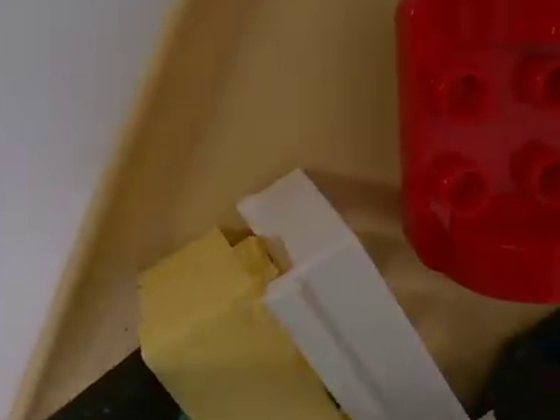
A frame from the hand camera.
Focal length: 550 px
Sweeping a sheet leftward across the whole view, which ends up covered first: the yellow block seen at (215, 348) or the long white strip seen at (335, 303)?
a. the yellow block
b. the long white strip
b

Which side of the yellow block seen at (215, 348), right or left as the camera sees it, would you poke so that it slides farther from the long white strip seen at (335, 303)?
a. left
b. right
b

